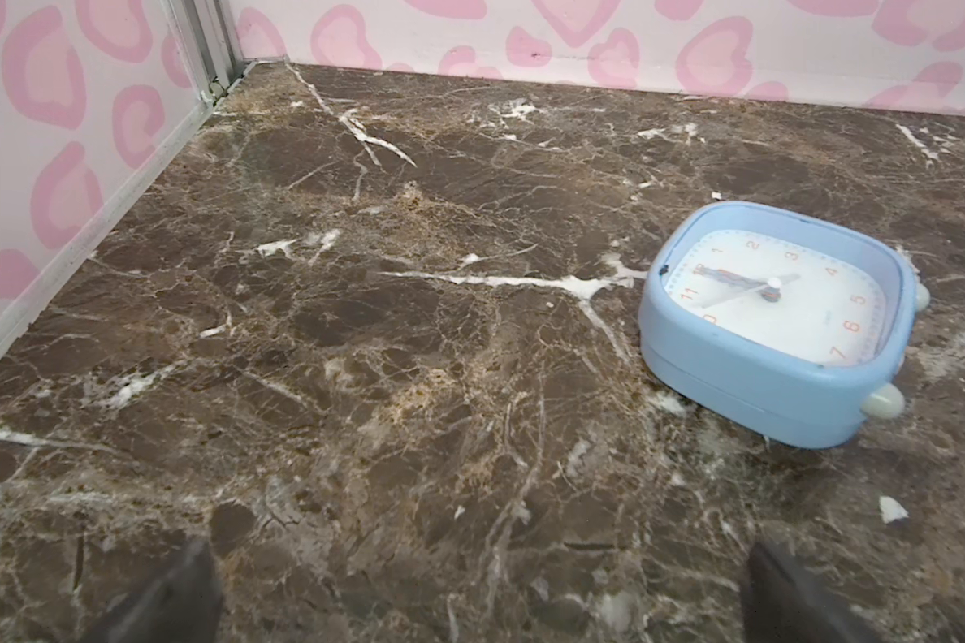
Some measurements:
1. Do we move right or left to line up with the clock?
Right.
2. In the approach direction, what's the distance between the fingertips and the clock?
0.128 m.
